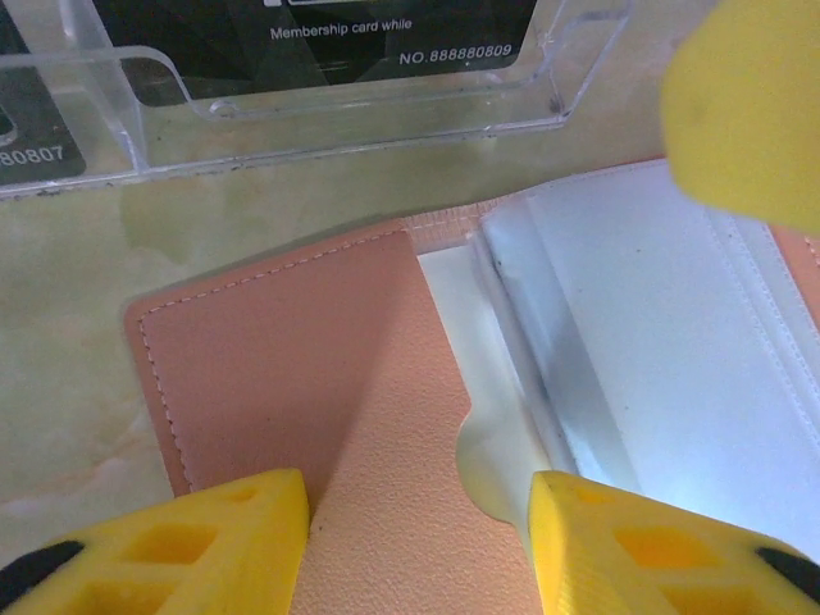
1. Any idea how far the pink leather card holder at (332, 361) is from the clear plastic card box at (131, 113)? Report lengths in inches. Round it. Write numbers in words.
Three inches.
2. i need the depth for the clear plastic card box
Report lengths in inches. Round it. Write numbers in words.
Four inches.
